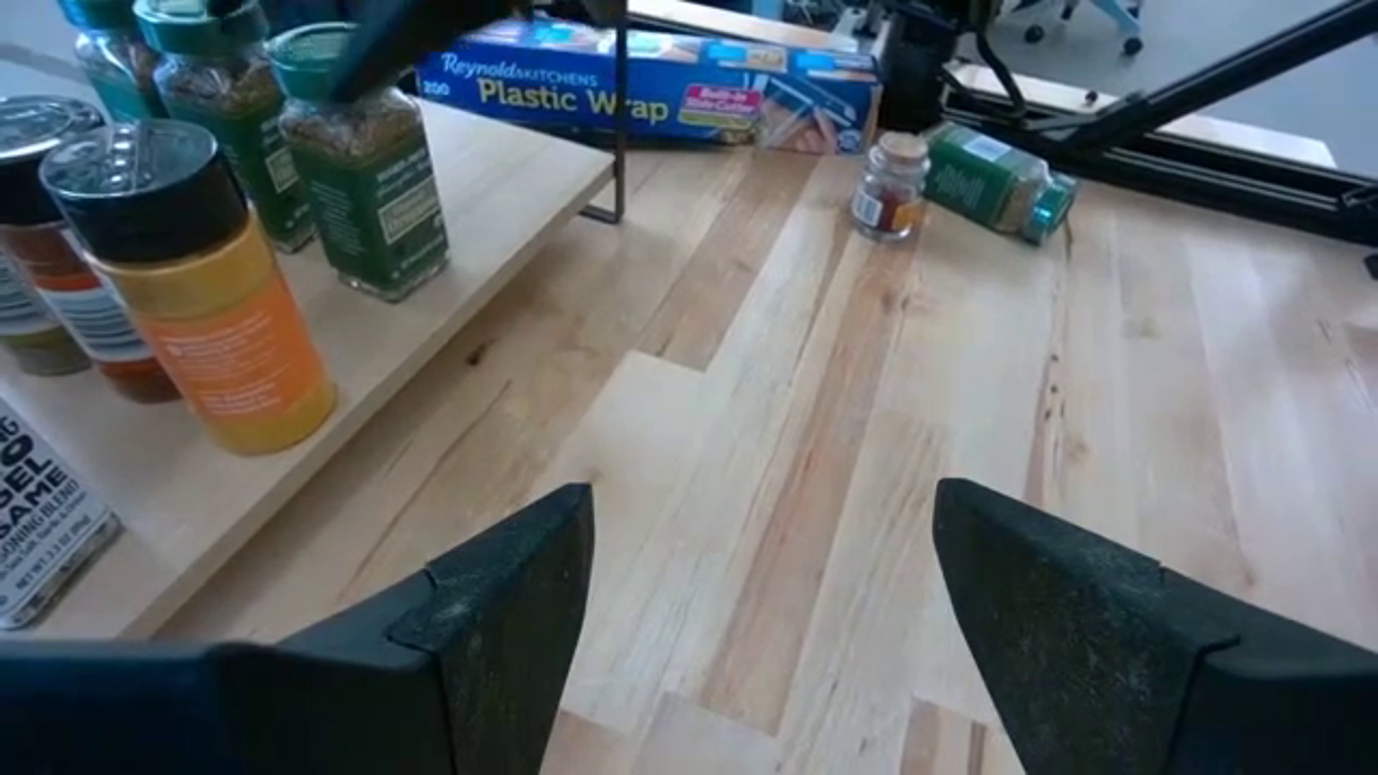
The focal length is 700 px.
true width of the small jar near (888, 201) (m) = 0.038
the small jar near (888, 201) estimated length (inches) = 2.6
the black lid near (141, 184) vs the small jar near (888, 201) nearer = black lid
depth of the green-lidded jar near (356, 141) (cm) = 26.7
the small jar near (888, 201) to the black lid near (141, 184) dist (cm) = 38.4
